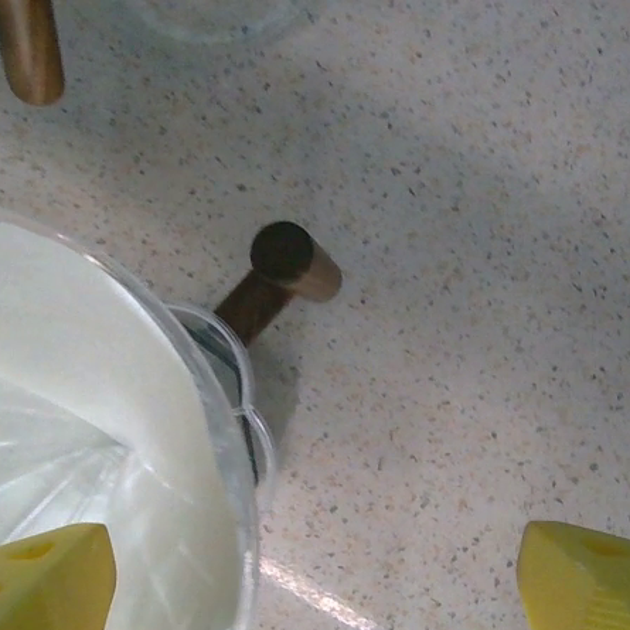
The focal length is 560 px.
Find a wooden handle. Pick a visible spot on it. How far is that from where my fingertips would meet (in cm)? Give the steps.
Where the fingertips would meet: at (314, 551), depth ≈ 9.3 cm
Wooden handle: at (38, 63), depth ≈ 20.8 cm
Forward = object depth - fingertip depth = 20.8 - 9.3 = 11.5 cm
Right of the fingertips ≈ -10.3 cm
Down from the fingertips ≈ -14.2 cm
Straight-line distance = sqrt(forward^2 + right^2 + down^2) = sqrt(11.5^2 + (-10.3)^2 + (-14.2)^2) = 21.0 cm
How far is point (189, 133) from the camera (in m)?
0.26
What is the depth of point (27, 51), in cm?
20.3
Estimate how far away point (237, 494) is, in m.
0.08
